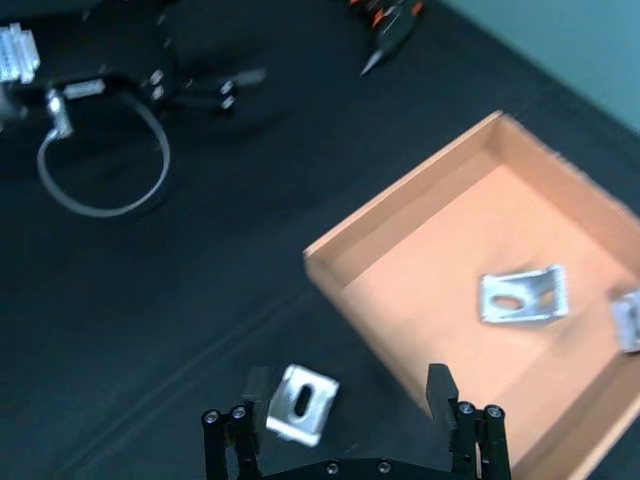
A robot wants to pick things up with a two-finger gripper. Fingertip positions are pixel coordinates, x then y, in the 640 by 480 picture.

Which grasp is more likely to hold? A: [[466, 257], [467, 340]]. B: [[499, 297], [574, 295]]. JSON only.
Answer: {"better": "B", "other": "misses"}

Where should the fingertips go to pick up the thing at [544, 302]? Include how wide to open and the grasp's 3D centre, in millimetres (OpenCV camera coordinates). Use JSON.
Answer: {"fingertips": [[520, 263], [522, 340]], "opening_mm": 57, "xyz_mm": [143, 42, 276]}

